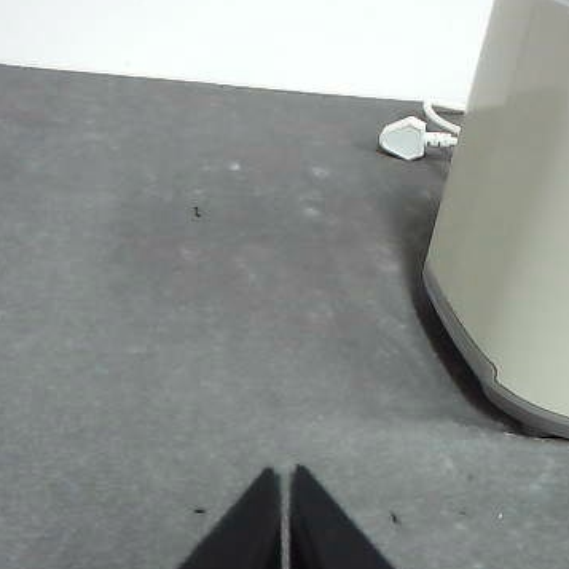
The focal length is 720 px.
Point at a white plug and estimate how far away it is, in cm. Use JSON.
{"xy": [407, 137], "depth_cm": 60.3}
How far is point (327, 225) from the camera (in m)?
0.483
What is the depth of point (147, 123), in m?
0.601
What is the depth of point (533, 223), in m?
0.284
